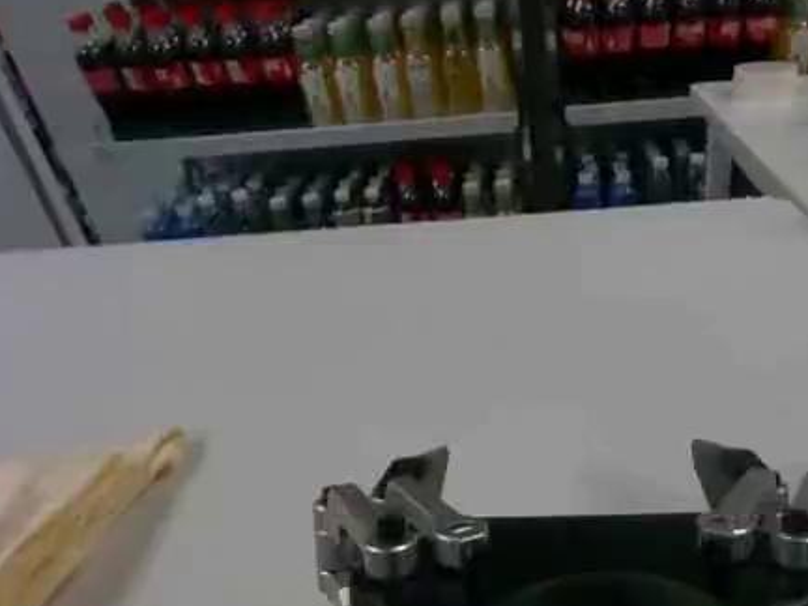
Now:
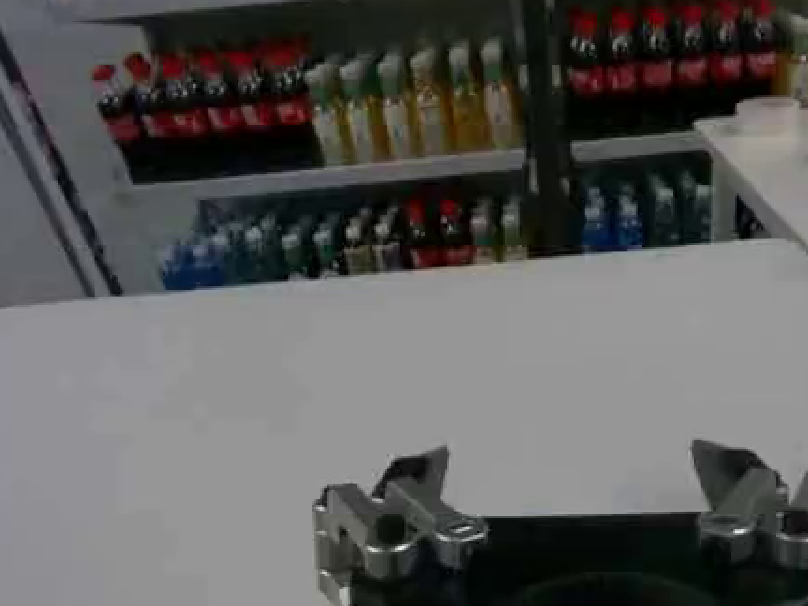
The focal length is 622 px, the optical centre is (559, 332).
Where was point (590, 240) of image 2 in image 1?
[583, 204]
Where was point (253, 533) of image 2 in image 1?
[240, 476]
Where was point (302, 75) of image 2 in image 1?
[288, 30]
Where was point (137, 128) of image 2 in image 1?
[117, 80]
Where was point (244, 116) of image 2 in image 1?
[228, 72]
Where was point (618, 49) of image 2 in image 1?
[614, 10]
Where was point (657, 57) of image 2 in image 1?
[654, 19]
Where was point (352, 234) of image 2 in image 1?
[341, 197]
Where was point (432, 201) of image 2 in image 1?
[424, 164]
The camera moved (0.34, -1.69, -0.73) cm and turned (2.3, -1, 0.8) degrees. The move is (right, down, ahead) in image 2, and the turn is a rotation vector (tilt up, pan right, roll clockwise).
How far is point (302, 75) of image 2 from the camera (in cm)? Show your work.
In image 1: (288, 30)
Lens distortion: small
Without the rotation = (288, 30) rotated by (-2.3, 1, -0.8) degrees = (302, 66)
Parallax in y = 66 - 75 = -9 px, too small to triangulate
Depth by eye ≈ 125.2 cm
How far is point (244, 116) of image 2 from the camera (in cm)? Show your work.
In image 1: (228, 72)
Lens distortion: small
Without the rotation = (228, 72) rotated by (-2.3, 1, -0.8) degrees = (243, 107)
Parallax in y = 107 - 116 = -9 px, too small to triangulate
Depth by eye ≈ 125.2 cm
